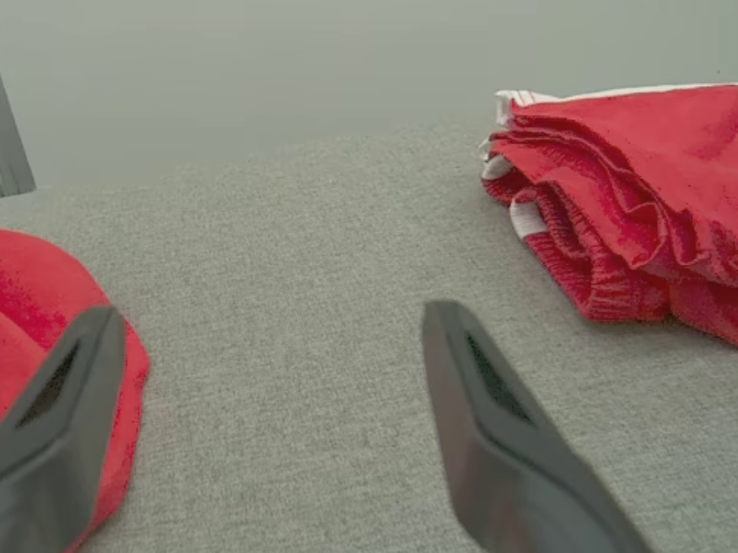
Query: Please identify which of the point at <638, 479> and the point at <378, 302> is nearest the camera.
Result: The point at <638, 479>.
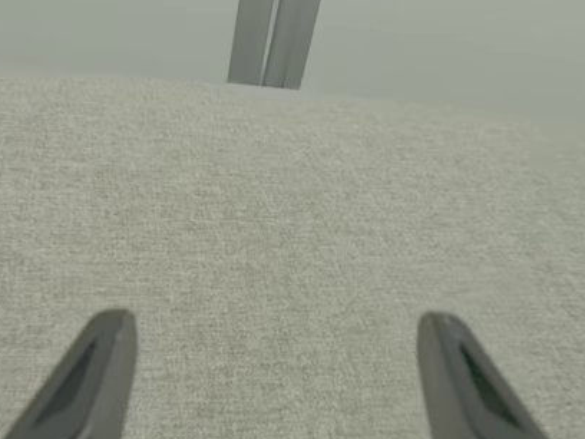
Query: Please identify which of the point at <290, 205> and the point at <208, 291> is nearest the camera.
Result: The point at <208, 291>.
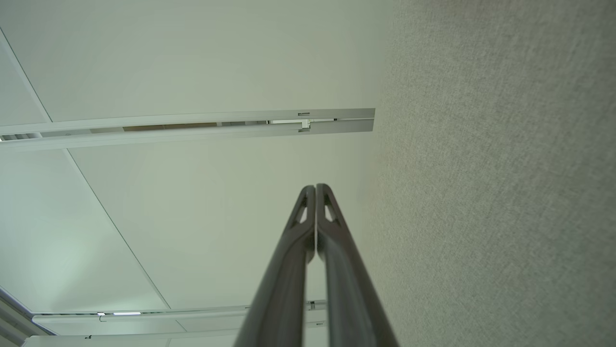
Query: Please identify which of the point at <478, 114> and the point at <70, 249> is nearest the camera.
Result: The point at <478, 114>.
